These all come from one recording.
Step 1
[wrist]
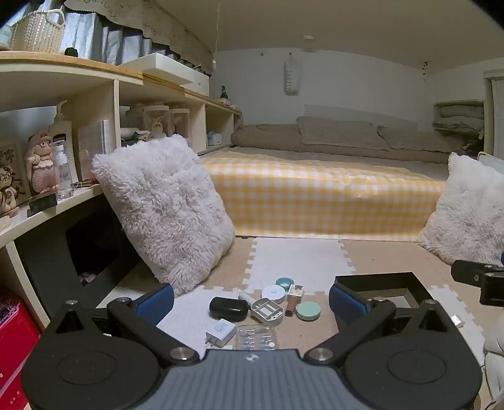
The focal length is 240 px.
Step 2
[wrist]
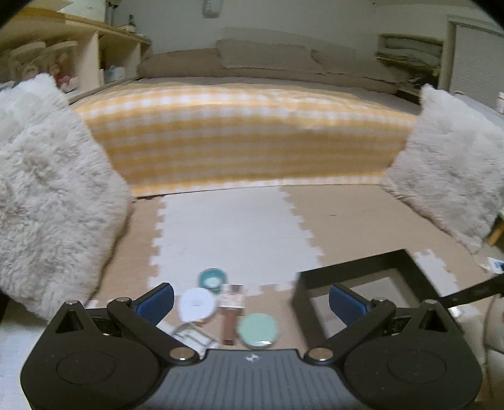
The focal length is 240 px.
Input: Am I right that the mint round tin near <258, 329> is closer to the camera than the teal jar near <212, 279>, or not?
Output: Yes
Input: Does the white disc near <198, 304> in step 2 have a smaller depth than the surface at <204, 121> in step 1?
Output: Yes
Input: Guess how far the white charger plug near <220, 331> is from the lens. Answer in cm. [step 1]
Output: Approx. 38.9 centimetres
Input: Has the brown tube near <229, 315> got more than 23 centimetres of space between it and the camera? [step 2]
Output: Yes
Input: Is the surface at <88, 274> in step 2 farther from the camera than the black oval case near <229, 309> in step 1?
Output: No
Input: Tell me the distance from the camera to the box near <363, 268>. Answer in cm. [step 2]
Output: Approx. 32.1 centimetres
